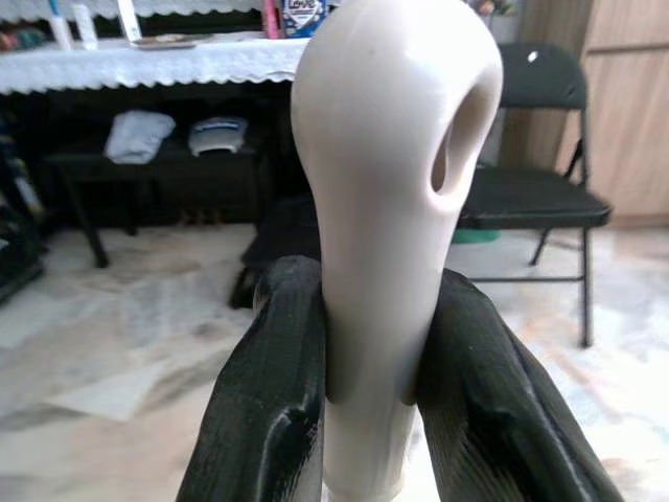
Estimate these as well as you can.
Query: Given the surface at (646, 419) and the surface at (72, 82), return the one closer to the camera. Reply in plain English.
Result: the surface at (646, 419)
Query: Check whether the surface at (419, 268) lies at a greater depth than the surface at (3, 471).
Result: No
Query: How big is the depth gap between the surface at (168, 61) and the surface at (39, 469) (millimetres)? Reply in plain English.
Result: Around 351 mm deeper.
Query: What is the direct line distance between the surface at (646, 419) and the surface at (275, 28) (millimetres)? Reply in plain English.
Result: Approximately 1422 mm.
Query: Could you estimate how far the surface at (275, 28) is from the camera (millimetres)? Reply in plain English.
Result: It's 1275 mm away.
